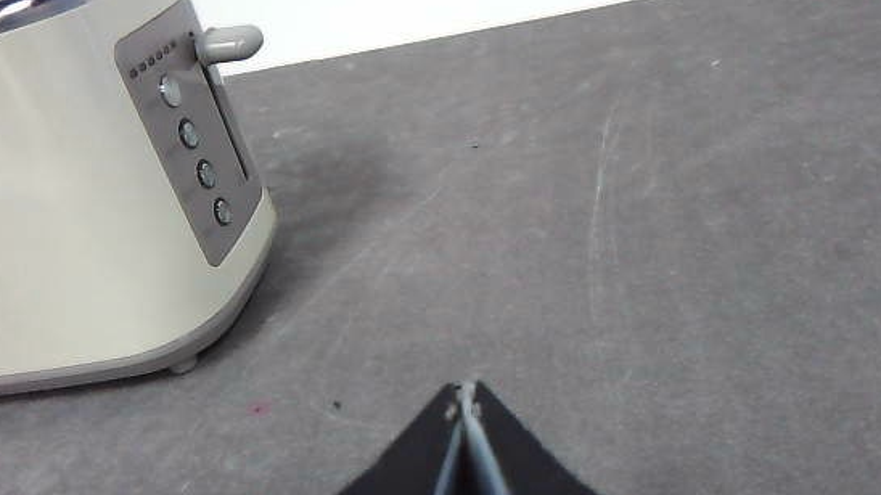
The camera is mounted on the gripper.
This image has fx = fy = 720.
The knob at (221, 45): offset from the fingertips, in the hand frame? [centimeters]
Left 11.4 cm, up 4.3 cm, forward 24.9 cm
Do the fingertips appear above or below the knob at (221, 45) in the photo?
Below
